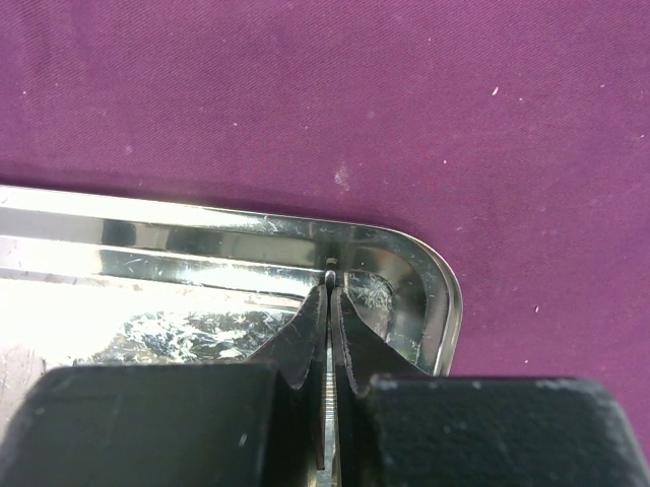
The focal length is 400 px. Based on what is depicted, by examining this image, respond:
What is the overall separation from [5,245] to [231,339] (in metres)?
0.089

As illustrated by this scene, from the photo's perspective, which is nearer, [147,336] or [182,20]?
[182,20]

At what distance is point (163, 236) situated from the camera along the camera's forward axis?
0.469 feet

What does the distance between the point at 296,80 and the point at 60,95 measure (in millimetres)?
76

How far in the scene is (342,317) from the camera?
0.112 meters

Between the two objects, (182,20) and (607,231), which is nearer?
(182,20)

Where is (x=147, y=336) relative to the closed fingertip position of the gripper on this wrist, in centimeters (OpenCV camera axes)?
(-7.3, 1.7, 0.9)

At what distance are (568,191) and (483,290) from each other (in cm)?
4.5

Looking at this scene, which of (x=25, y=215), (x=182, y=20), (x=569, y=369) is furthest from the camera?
(x=569, y=369)

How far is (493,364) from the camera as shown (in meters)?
0.161

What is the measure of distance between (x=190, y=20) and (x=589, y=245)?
0.505ft

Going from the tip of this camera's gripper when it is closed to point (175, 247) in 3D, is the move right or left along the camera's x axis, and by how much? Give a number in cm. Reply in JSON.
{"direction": "left", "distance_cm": 5.6}

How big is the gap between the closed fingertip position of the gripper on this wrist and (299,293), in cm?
1.2

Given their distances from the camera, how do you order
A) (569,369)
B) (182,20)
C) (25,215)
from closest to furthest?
(182,20) → (25,215) → (569,369)

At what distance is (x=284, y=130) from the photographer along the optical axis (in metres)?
0.130

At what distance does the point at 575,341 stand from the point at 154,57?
183 mm

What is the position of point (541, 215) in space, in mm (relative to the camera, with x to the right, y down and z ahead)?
(74, -12, 140)

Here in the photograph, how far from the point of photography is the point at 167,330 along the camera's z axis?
0.157 metres

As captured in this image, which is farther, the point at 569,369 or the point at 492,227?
the point at 569,369

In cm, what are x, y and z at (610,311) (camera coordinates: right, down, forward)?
(10.8, 2.4, 15.3)

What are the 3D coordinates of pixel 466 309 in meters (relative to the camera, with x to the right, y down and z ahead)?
(0.051, 0.023, 0.153)

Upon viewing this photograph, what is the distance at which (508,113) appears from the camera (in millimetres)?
129

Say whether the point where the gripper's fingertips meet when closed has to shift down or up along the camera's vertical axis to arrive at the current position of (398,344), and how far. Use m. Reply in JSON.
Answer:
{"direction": "down", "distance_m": 0.019}

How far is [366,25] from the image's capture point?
12.0 centimetres

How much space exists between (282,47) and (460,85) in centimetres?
5.7

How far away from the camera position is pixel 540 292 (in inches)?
5.92

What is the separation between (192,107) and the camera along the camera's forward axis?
12.8 centimetres
